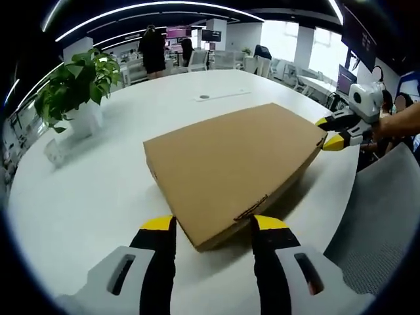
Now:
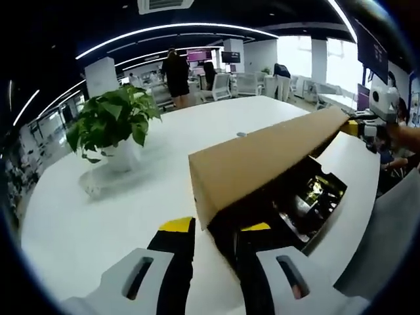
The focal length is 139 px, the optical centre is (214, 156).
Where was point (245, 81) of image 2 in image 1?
[223, 60]
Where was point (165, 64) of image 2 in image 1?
[141, 40]
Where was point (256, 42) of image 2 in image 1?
[241, 23]
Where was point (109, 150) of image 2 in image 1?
[71, 114]
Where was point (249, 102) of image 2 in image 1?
[220, 73]
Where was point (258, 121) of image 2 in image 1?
[225, 87]
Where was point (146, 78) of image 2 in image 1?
[124, 57]
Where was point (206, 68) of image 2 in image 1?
[183, 45]
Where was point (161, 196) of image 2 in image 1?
[112, 154]
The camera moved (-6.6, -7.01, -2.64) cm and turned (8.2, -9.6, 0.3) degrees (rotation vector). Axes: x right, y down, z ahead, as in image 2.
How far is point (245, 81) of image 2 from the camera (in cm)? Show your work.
In image 1: (223, 60)
Lens distortion: too large to triangulate
Depth by eye ≈ 286.2 cm
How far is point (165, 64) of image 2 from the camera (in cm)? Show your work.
In image 1: (141, 40)
Lens distortion: too large to triangulate
Depth by eye ≈ 215.3 cm
